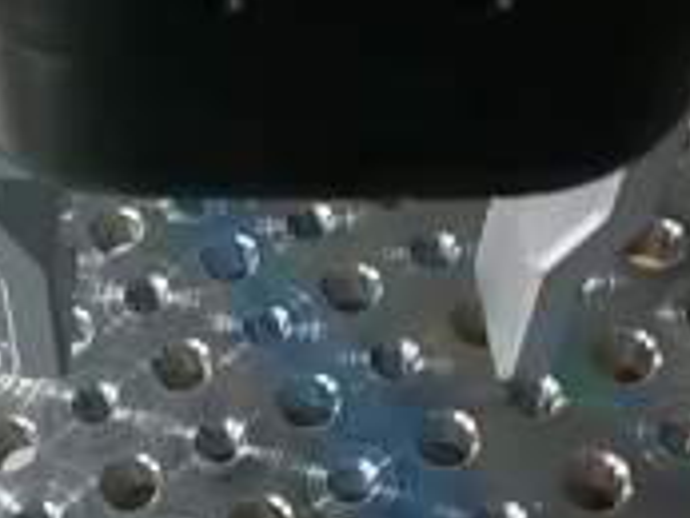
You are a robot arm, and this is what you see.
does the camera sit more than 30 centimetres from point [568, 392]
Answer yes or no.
no
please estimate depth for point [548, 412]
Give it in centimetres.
That's 17.4 centimetres.
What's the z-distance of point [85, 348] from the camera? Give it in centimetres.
18.4 centimetres, roughly.
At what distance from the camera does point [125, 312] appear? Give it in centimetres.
Estimated at 18.7 centimetres.
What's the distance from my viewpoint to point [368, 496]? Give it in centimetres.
Point [368, 496] sits about 16.8 centimetres away.
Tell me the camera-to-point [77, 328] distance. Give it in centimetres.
Approximately 18.6 centimetres.
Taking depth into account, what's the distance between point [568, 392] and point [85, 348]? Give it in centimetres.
I get 7.2 centimetres.
